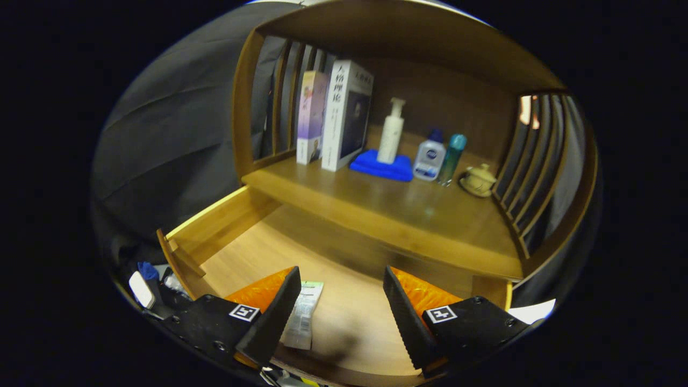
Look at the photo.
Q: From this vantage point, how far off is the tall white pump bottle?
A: It's 36.5 centimetres away.
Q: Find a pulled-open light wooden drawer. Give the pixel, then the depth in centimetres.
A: 226,225, 27.4 centimetres
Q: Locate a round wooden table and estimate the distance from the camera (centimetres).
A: I can't find the round wooden table in this picture.
